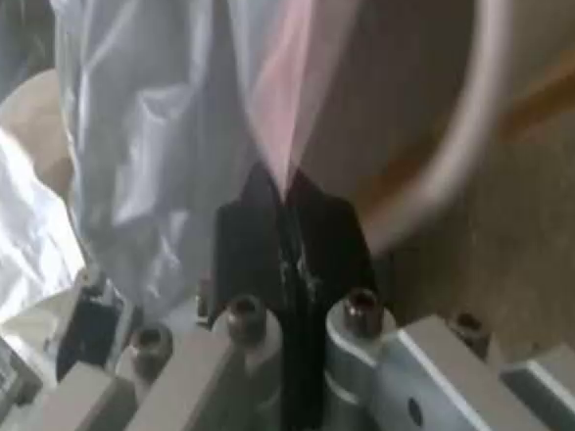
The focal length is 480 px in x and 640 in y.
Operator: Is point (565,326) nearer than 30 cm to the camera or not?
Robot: no
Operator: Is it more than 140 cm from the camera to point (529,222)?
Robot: no
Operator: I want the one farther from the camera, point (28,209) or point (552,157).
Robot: point (552,157)
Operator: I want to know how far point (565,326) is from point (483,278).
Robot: Close to 11.6 cm.
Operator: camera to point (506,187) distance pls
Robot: It's roughly 69.6 cm from the lens.
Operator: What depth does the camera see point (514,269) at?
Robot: It's 66.2 cm away.
